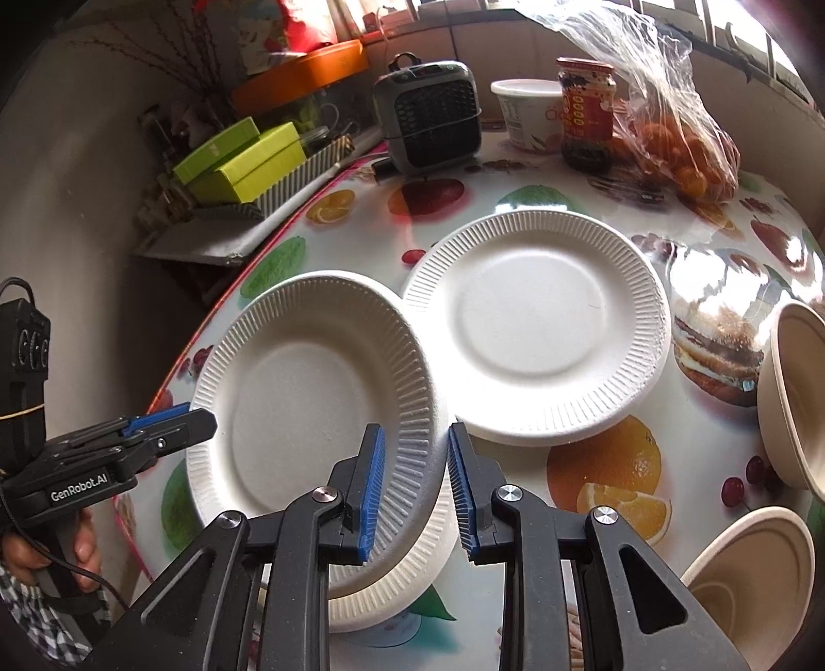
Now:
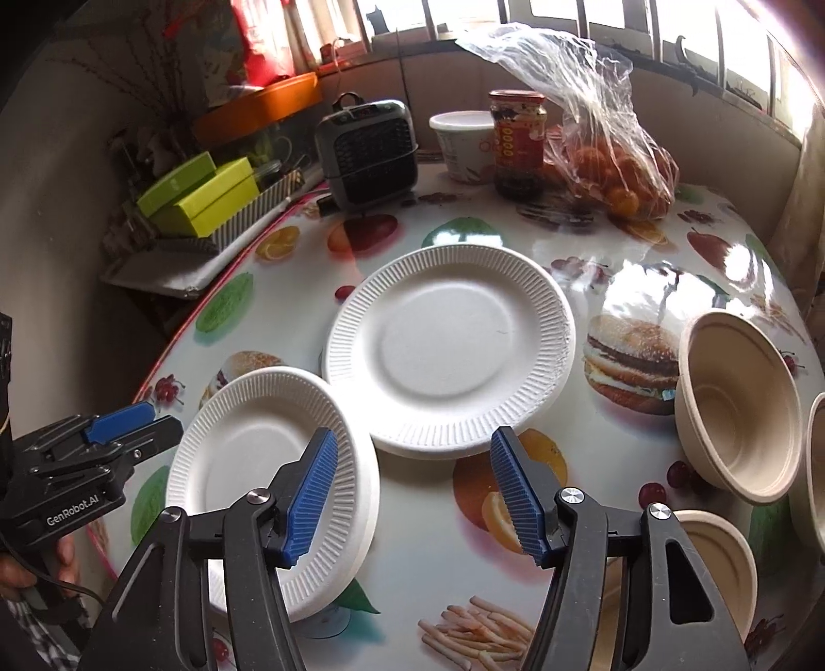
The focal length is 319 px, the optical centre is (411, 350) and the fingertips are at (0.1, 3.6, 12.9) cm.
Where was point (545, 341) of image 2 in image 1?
[641, 320]
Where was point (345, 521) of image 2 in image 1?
[416, 517]
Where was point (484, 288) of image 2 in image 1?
[572, 259]
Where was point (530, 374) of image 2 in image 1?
[628, 354]
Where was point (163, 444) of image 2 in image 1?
[192, 435]
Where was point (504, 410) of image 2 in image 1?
[603, 392]
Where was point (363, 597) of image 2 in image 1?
[438, 602]
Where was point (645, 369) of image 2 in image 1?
[727, 357]
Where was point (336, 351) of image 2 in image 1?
[410, 319]
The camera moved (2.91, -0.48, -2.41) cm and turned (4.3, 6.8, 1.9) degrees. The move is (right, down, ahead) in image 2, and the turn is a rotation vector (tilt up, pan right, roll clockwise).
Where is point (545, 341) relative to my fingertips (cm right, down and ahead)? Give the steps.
Same point in image 1: (641, 320)
Lens distortion: too large to triangulate
Depth by eye: about 19.0 cm
Right of the camera: about 8.5 cm
Down from the camera: about -0.6 cm
From the fingertips = (right, down, depth) - fingertips = (8.5, -0.6, 19.0) - (0.1, 3.6, 12.9) = (8.4, -4.2, 6.1) cm
If I closed now, would that point be between the fingertips? no
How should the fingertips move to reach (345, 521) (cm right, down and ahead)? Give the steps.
Same point in image 1: (416, 517)
Lens distortion: too large to triangulate
Depth by eye: about 14.7 cm
Right of the camera: about -3.5 cm
Down from the camera: about 8.9 cm
From the fingertips = (right, down, depth) - fingertips = (-3.5, 8.9, 14.7) - (0.1, 3.6, 12.9) = (-3.6, 5.3, 1.8) cm
If I closed now, would that point be between the fingertips? no
